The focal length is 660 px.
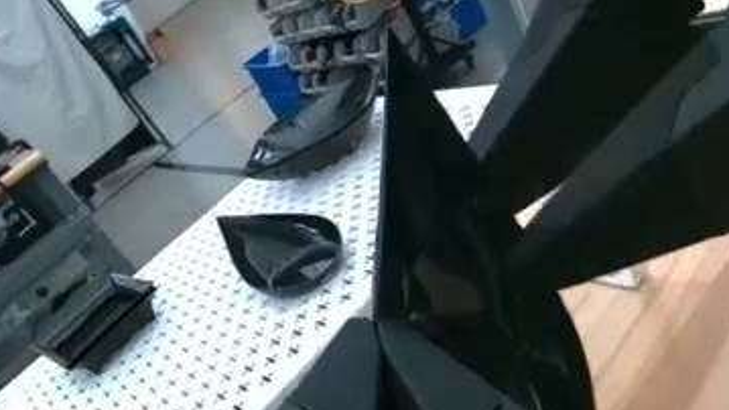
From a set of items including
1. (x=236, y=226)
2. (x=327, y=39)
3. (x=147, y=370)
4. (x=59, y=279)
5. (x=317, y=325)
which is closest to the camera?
(x=317, y=325)

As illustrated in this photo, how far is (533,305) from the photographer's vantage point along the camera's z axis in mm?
129

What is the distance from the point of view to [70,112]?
412.1 centimetres

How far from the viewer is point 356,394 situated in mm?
75

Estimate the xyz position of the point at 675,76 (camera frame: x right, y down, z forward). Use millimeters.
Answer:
(51, -21, 113)

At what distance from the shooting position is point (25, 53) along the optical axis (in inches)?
155.27

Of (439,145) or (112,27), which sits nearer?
(439,145)

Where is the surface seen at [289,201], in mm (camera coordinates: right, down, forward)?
(-45, -1, 386)

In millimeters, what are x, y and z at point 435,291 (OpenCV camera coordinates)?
(12, 15, 117)

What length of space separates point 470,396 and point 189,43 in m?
4.770

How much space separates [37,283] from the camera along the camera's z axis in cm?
262.1

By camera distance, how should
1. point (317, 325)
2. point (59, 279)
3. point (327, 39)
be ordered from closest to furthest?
1. point (317, 325)
2. point (59, 279)
3. point (327, 39)

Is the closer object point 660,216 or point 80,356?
point 660,216

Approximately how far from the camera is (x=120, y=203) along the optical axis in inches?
157.72

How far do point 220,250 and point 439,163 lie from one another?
0.910 feet

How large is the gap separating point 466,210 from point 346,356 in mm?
44

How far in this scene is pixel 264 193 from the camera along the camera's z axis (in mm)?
419

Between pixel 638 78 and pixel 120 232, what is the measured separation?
3.668m

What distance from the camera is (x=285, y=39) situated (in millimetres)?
3333

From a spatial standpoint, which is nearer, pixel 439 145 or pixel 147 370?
pixel 439 145

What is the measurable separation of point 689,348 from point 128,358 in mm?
286

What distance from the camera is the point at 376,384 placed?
8.0 centimetres

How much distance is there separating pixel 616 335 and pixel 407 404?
32.8 cm
